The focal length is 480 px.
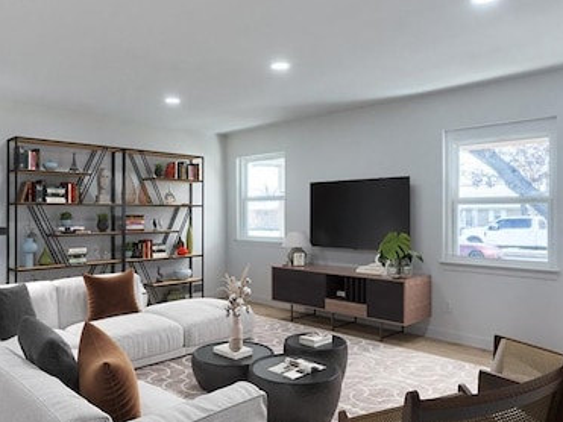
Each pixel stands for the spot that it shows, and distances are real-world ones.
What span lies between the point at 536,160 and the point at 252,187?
3755mm

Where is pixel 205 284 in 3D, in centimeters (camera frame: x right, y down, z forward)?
(-110, 107, 691)

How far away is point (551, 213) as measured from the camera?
4.16 metres

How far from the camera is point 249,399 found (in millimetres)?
1867

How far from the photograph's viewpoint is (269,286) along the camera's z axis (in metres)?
6.53

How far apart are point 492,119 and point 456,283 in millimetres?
1593

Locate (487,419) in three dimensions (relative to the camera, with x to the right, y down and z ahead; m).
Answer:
(0.57, 0.58, 1.32)

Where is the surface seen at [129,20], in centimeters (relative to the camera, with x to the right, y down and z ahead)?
(-94, -118, 299)

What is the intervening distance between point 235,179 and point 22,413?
5.56 m

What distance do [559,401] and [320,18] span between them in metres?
2.41

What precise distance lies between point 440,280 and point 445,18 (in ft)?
8.85

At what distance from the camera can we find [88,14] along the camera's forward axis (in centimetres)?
290

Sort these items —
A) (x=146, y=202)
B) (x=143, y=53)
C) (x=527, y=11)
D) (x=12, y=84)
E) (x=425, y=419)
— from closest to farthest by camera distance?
(x=425, y=419) → (x=527, y=11) → (x=143, y=53) → (x=12, y=84) → (x=146, y=202)

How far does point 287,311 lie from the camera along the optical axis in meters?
6.12

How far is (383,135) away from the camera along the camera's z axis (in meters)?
5.28

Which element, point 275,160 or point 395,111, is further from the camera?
point 275,160

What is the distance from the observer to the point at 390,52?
11.8 feet

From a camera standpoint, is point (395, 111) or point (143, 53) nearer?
point (143, 53)

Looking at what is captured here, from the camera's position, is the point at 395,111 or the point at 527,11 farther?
the point at 395,111

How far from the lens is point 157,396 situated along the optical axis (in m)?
2.32

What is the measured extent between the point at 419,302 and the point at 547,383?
11.2 feet

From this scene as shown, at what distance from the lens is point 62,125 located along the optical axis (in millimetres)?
5486

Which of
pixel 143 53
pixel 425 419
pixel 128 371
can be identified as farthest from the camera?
pixel 143 53
